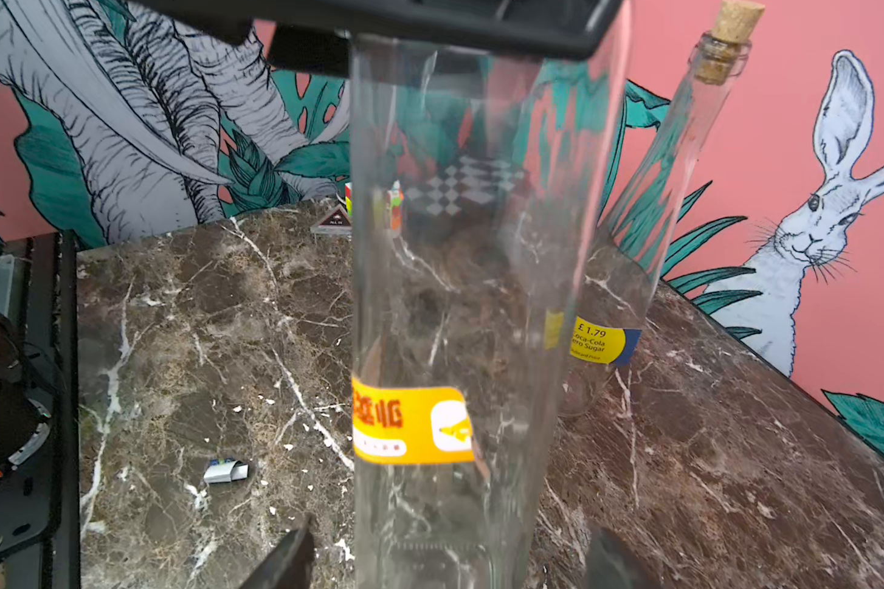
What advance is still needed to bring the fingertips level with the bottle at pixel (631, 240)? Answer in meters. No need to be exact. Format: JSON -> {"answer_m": 0.23}
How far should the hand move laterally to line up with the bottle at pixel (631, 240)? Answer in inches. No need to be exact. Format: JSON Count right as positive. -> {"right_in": 5}
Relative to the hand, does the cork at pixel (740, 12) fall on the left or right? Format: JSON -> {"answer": "right"}
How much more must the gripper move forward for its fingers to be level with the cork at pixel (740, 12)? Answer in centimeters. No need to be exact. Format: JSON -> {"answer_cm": 19}
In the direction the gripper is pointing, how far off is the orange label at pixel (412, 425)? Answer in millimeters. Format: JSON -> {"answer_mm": 11}
